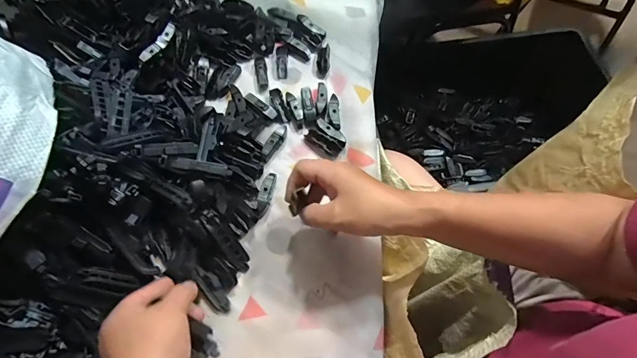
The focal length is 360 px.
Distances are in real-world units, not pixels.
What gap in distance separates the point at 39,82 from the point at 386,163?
1.331 ft

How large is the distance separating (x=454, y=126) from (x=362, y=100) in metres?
0.514

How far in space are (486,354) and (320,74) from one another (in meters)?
0.386

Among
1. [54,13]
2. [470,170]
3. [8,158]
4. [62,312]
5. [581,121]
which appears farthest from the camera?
[470,170]

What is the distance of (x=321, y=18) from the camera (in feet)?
1.743

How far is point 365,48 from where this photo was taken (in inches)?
20.49

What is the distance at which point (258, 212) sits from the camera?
41.0cm

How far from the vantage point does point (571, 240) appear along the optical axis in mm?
302

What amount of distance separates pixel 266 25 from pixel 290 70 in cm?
7.3

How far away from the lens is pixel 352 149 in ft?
1.468

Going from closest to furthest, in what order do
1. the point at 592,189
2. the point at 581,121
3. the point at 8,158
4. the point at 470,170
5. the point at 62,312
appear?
1. the point at 8,158
2. the point at 62,312
3. the point at 592,189
4. the point at 581,121
5. the point at 470,170

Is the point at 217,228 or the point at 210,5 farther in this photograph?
the point at 210,5

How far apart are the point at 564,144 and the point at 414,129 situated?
436mm

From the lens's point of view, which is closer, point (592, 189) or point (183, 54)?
point (592, 189)

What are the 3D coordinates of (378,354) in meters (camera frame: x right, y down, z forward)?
(0.058, 0.171, 0.345)

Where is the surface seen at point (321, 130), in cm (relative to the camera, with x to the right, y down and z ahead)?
(0.4, -6.2, 45.0)

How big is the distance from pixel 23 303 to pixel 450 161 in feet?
2.636

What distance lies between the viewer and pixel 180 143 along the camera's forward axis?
0.406 m

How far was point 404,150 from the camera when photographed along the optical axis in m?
0.883

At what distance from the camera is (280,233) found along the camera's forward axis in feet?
1.339

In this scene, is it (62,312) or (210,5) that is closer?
(62,312)

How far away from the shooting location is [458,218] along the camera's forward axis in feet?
1.010

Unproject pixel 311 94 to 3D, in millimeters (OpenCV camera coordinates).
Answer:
(-9, -115, 483)
